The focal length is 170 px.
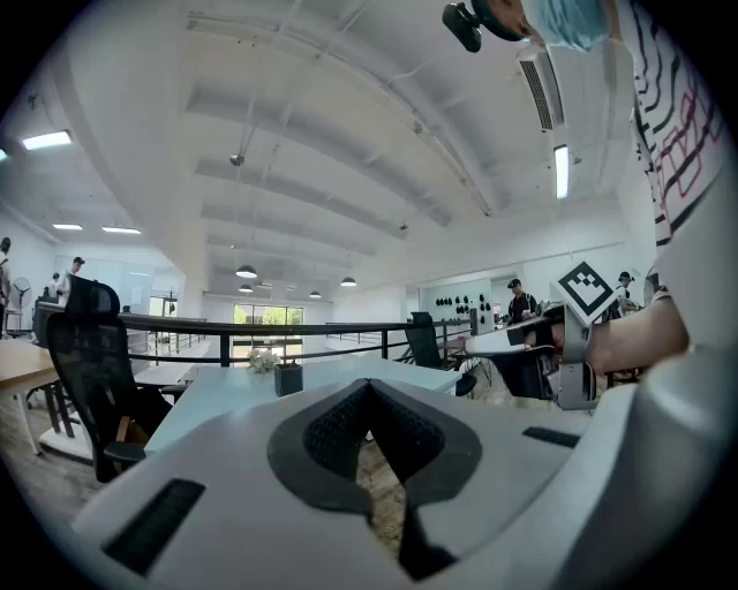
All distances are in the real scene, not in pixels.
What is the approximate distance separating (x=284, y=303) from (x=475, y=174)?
690.3 centimetres

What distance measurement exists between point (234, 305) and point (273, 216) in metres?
3.724

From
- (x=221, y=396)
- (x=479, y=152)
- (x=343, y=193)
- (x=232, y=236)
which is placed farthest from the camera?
(x=232, y=236)

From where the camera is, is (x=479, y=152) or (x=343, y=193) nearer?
(x=479, y=152)

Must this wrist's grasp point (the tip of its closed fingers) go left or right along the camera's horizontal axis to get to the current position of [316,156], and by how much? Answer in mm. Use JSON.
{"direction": "left", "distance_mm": 937}

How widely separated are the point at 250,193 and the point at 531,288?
22.138ft

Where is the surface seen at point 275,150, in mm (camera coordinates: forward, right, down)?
(1890, -1344, -2072)

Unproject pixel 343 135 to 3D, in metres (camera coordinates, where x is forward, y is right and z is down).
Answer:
(2.141, -0.405, -2.489)

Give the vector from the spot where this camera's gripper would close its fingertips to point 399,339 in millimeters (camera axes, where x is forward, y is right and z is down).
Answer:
(3984, 726, 1025)

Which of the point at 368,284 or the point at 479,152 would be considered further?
the point at 368,284

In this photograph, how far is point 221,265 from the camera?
5265mm

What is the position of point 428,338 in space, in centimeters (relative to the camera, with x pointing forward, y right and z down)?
(194.4, 69.1, 50.9)

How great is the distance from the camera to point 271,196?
133.72 inches

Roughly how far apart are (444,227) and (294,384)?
5.365m

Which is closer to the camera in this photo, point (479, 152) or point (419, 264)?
point (479, 152)

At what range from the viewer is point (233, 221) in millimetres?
3659

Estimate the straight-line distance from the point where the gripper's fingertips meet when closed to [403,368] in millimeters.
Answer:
1089

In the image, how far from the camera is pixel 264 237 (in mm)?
4824

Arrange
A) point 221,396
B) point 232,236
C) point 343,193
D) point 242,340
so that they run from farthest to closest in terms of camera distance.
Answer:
point 242,340
point 232,236
point 343,193
point 221,396

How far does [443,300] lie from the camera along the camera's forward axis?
6.368 meters

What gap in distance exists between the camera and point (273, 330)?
44.60 inches

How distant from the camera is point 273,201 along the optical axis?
356.5cm

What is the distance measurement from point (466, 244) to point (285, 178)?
4.674 meters

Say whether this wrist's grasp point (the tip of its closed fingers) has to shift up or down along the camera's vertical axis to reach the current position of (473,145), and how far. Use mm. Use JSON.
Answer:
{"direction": "up", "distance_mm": 2433}

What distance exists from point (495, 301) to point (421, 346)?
5032 millimetres

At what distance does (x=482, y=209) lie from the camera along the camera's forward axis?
342.4cm

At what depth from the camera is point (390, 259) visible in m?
6.230
